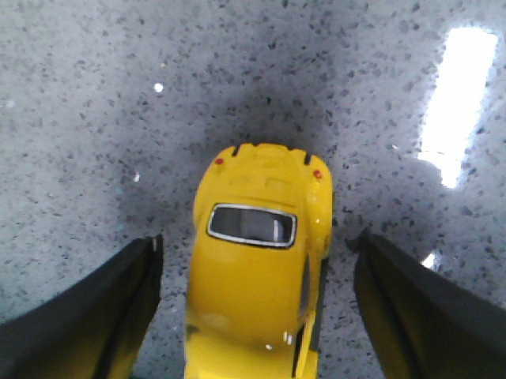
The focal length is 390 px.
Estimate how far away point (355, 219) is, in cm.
13.8
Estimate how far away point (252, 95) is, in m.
0.139
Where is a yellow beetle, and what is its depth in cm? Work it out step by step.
Pixel: (262, 207)
Endpoints: (192, 258), (320, 268)
Span in pixels = √((320 - 192)² + (268 - 258)²) = 128 px
Physical span ≈ 4.0 cm
Distance from the camera = focal length × physical span / span in pixels = 390 × 4.0 / 128 = 12.2 cm
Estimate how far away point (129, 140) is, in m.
0.154
